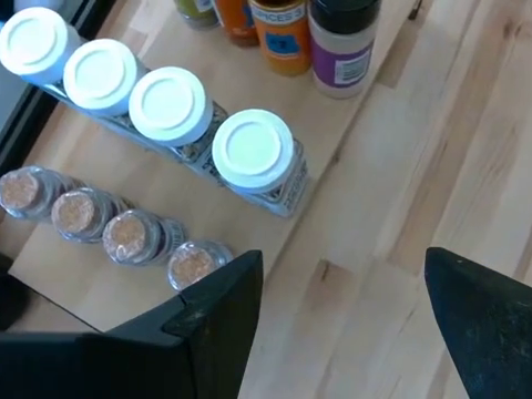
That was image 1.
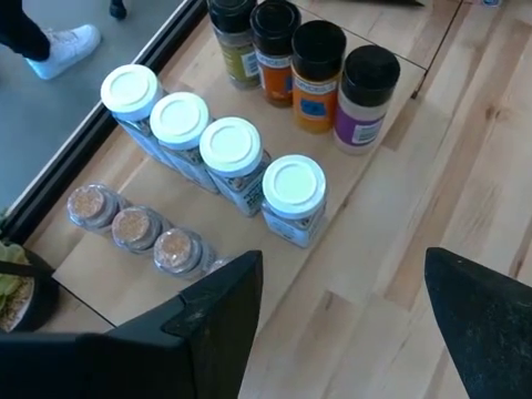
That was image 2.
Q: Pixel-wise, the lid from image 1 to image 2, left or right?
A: right
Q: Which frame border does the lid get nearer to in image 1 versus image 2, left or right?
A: left
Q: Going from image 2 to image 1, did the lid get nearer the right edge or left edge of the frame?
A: left edge
